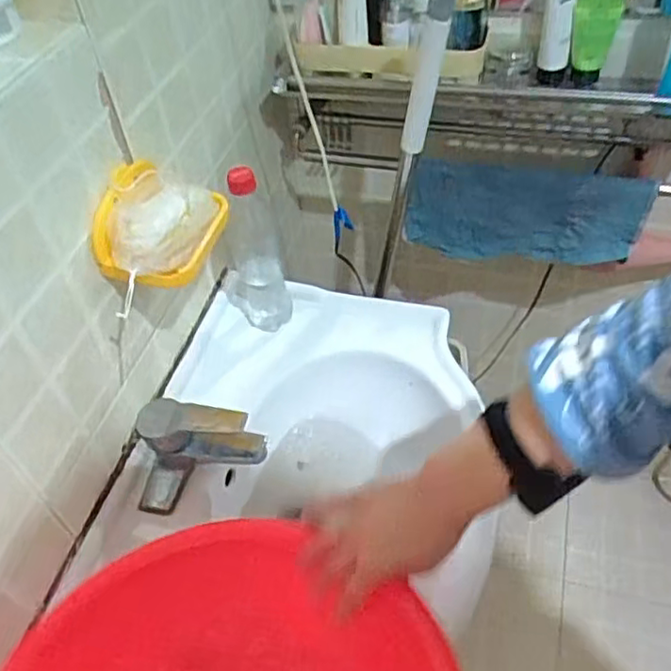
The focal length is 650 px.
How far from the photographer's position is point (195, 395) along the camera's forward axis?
0.82 m

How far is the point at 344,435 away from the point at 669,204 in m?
0.58

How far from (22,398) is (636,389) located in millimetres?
480

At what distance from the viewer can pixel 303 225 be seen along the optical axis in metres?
1.22

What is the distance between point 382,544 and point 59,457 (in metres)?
0.32

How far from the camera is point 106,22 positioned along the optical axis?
594 millimetres

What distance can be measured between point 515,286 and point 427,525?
2.380 ft

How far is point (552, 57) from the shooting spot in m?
0.83

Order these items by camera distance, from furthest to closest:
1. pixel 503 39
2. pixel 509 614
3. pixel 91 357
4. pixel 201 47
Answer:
pixel 509 614 > pixel 503 39 > pixel 201 47 > pixel 91 357

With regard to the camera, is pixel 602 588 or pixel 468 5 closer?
pixel 468 5

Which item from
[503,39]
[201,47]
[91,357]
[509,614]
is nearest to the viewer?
[91,357]

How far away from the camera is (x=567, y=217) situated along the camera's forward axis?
0.91 metres

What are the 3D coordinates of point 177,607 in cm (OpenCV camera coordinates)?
(-14.1, 24.4, 58.5)

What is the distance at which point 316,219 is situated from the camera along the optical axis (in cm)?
120.3

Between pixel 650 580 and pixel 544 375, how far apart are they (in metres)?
1.06

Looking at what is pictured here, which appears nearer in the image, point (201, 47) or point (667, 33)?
point (201, 47)

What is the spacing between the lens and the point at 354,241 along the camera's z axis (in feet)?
4.13

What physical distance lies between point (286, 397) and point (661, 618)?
914 mm

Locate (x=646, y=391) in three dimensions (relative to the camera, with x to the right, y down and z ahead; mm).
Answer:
(195, 35, 408)

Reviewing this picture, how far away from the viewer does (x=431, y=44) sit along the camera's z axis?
0.75 meters

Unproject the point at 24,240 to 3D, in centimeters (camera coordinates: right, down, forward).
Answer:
(-25.7, -7.8, 53.8)

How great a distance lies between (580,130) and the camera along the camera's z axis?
0.92 m

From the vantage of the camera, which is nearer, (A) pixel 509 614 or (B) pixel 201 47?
(B) pixel 201 47
